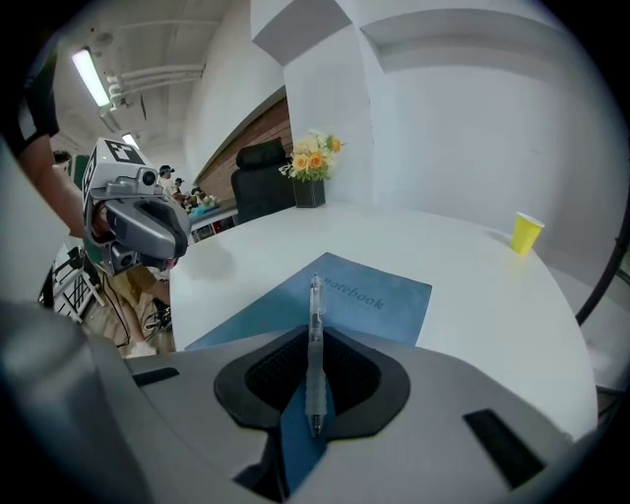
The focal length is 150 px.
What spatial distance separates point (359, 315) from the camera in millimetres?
127

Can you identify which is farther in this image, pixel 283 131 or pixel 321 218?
pixel 283 131

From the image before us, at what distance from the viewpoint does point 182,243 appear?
109 mm

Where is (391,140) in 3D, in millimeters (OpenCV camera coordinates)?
(302, -455, 474)

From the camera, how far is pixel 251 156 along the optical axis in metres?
0.822

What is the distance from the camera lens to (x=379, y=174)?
0.478 metres

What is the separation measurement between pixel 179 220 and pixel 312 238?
228mm

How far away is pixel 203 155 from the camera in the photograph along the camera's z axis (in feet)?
6.035

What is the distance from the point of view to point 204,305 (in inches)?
6.49

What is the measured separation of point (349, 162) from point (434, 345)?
579mm

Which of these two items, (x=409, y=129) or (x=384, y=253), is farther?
(x=409, y=129)

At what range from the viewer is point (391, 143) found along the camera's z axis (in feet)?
1.567

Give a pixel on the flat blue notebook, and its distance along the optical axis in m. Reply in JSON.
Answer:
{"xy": [388, 294], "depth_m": 0.142}

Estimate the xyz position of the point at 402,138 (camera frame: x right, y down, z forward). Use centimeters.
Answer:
(34.8, -46.6, 46.1)

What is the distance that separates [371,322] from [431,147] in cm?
67.1

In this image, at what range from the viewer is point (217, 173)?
2.015 meters

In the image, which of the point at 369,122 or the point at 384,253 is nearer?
the point at 384,253

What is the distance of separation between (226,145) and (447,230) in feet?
7.009
